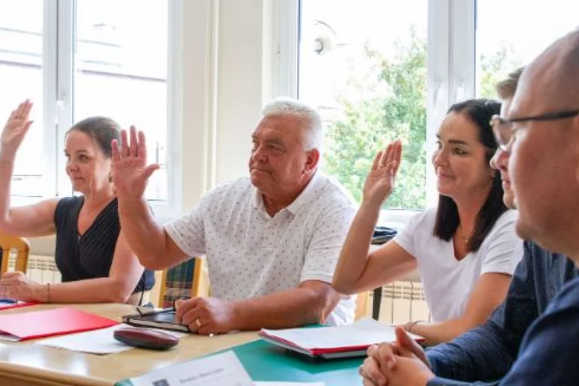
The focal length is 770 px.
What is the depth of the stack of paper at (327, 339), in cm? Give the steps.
Edge pixels: (267, 341), (394, 327)
Actual size: about 27.4 cm
Size in the image = sqrt((394 - 267)^2 + (341 - 327)^2) = 128 px
Distance = focal length * actual size / size in the image = 770 * 27.4 / 128 = 164.8 cm
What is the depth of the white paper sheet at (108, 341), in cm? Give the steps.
Edge pixels: (36, 341), (184, 334)
Actual size: about 32.8 cm
Size in the image = sqrt((184 - 36)^2 + (341 - 334)^2) = 148 px
Distance = focal length * actual size / size in the image = 770 * 32.8 / 148 = 170.6 cm
